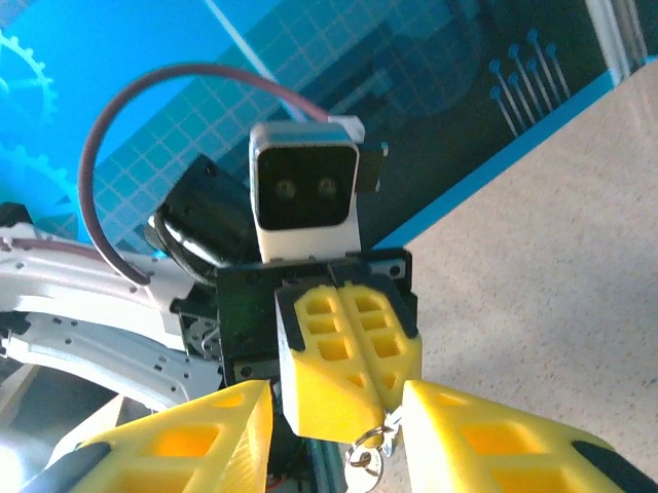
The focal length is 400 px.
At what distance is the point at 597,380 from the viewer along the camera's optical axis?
0.356 metres

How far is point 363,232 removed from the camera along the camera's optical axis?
30.02 inches

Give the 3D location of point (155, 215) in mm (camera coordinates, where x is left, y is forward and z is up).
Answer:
(104, 238, 21)

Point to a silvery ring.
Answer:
(365, 454)

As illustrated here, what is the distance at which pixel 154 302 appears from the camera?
0.305m

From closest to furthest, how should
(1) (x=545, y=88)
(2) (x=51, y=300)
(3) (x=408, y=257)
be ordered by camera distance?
(3) (x=408, y=257), (2) (x=51, y=300), (1) (x=545, y=88)

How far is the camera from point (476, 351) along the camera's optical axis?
0.455m

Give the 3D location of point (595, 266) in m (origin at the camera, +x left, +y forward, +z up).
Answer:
(-0.291, 0.438, -0.017)

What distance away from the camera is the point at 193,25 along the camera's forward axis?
568 mm

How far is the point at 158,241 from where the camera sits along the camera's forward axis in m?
0.265

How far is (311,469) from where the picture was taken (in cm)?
47.7

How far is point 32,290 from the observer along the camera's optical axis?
12.53 inches

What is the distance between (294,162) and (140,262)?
8.40 inches

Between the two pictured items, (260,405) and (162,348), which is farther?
(162,348)

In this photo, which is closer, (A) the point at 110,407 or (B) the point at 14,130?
(B) the point at 14,130

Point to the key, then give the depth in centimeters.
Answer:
(389, 437), 12.2 centimeters

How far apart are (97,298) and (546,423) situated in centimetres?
33.6

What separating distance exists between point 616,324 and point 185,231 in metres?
0.395

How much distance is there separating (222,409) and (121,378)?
368 millimetres
